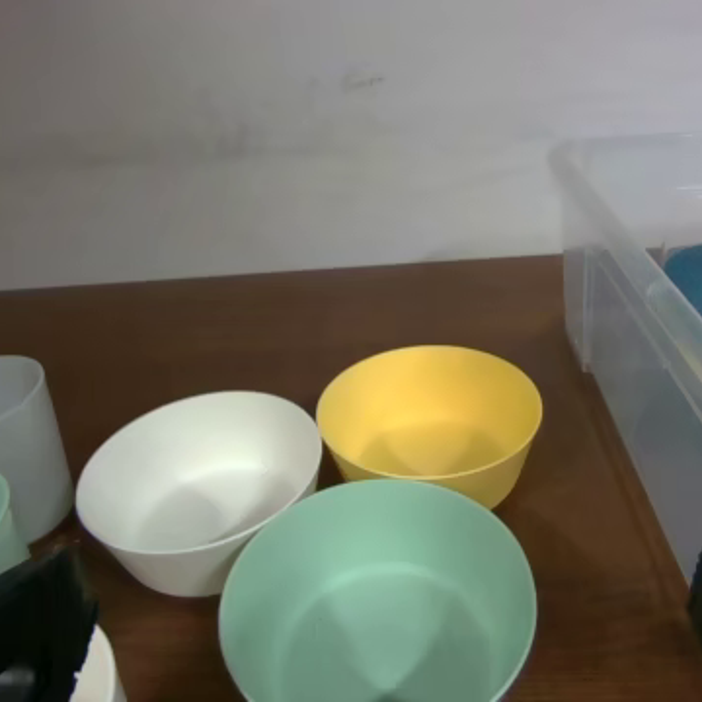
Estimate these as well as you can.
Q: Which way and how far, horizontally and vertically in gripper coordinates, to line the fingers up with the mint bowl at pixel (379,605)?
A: Move the gripper 0.8 centimetres left and 15.4 centimetres down.
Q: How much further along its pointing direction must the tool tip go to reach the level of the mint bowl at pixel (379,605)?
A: Estimated 13.3 centimetres.
